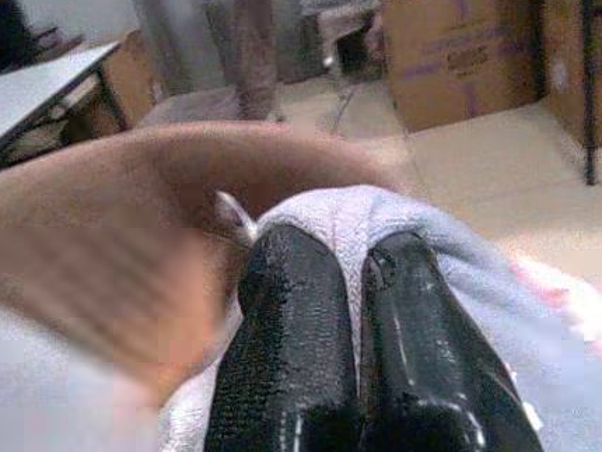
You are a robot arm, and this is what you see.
Which of the point at column 307, row 213 and the point at column 140, row 205 is at the greater distance from the camera? Return JSON.
=> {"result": "point at column 140, row 205"}
the point at column 464, row 234 vs the point at column 116, row 295, which is further away
Return JSON.
=> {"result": "point at column 116, row 295"}
distance from camera to the point at column 339, row 323? Use cm. A rough figure will do. Return JSON.
=> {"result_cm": 7}
Determine whether the point at column 137, row 304 is positioned at a distance of less than 50 centimeters from the camera. Return JSON.
=> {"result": false}
What's the camera depth reading for the point at column 102, row 349? Use cm. A rough figure will do. Return JSON.
=> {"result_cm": 63}
Determine the distance from the point at column 116, row 295 to the point at column 339, row 323. Use cm. A rough figure will do. Return JSON.
=> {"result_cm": 64}
Estimate the true distance between the point at column 140, row 205 and the point at column 137, row 304. Use cm. A rough figure will do. Return JSON.
=> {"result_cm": 13}
In the actual world, the point at column 102, row 349 is how far from the point at column 464, row 234? Use cm. A rough figure will do. Return JSON.
=> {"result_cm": 59}
